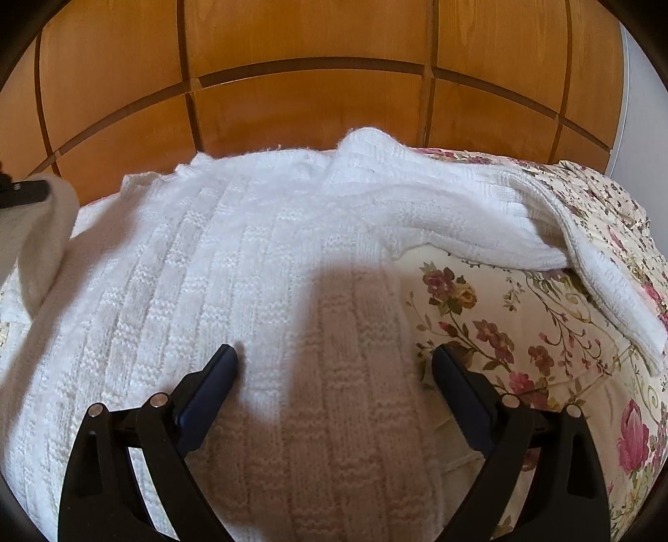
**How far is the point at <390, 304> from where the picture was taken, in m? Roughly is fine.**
0.12 m

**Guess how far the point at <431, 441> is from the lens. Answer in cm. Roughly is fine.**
8 cm

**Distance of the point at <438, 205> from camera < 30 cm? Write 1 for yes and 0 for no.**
1

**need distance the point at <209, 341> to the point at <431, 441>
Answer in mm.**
109 mm

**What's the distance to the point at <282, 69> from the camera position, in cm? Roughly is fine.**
28 cm

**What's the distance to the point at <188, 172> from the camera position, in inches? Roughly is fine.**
9 in

